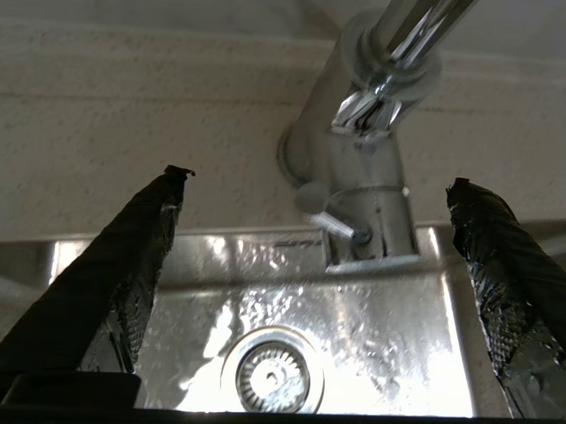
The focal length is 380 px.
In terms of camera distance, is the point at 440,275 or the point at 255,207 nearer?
the point at 255,207

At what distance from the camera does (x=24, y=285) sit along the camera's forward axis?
322mm

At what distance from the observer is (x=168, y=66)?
0.246 m

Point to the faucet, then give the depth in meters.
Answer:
[364,153], 0.184 meters

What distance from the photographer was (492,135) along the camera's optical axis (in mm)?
300

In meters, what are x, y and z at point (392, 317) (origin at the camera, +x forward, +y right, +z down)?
(0.467, 0.133, 0.129)

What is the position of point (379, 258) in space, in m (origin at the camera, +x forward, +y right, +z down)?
(0.177, 0.045, 0.021)

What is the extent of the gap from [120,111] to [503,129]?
0.928ft

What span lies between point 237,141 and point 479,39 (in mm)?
173

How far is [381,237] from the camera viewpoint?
176 millimetres

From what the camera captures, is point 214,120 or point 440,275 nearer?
point 214,120

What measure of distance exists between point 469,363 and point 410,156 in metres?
0.315

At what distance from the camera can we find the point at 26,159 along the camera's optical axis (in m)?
0.228

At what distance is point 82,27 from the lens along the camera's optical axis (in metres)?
0.226

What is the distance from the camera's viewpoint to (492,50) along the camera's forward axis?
265 mm

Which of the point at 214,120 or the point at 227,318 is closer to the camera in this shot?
the point at 214,120

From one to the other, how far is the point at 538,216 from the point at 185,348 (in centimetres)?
35.5

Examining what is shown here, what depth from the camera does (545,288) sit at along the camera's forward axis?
84mm
